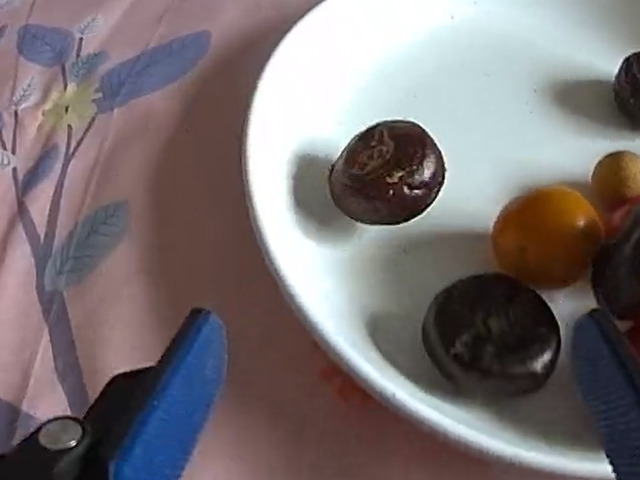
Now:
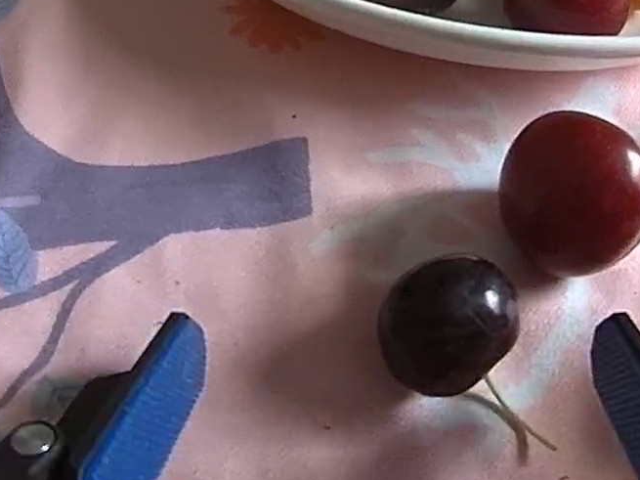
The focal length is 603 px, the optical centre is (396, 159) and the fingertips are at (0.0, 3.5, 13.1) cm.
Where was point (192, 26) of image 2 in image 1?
[281, 356]
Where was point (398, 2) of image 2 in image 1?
[490, 397]
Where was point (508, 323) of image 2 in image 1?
out of view
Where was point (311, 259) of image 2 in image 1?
out of view
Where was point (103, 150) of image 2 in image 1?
out of view
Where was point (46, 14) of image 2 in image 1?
[123, 300]
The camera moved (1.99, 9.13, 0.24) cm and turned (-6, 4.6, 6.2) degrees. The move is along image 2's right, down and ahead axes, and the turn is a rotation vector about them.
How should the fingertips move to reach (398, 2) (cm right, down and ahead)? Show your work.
Same point in image 1: (490, 397)
Lens distortion: noticeable, but triangulation still works here
Without the rotation = (490, 397) rotated by (6, -4.6, -6.2) degrees = (459, 316)
Parallax in y = 316 - 2 = 314 px
Pixels from centre = 316 - 159 = 157 px
Depth = (focal length · move down - pixels from centre · move ahead) / parallax = (603 · 9.13 - 157 · 0.24) / 314 = (5505.39 - 37.68) / 314 = 5467.71 / 314 = 17.4 cm
Right of the camera = (x - centre x) · depth / focal length = (398 - 396) · 17.4 / 603 = 0.1 cm
Down from the camera = (y - centre y) · depth / focal length = (2 - 159) · 17.4 / 603 = -4.5 cm
Offset = (right, down, depth) - fingertips = (0.1, -4.5, 17.4) - (0.0, 3.5, 13.1) = (0.1, -8.0, 4.3) cm
Would closing now pinch that exact spot? no
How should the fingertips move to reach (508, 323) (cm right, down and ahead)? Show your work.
Same point in image 1: out of view, so can't triangulate
Depth ≈ 11.7 cm
Right of the camera ≈ 2.3 cm
Down from the camera ≈ 3.3 cm
Offset = (right, down, depth) - fingertips = (2.3, 3.3, 11.7) - (0.0, 3.5, 13.1) = (2.3, -0.2, -1.4) cm
Would closing now pinch that exact spot? maybe
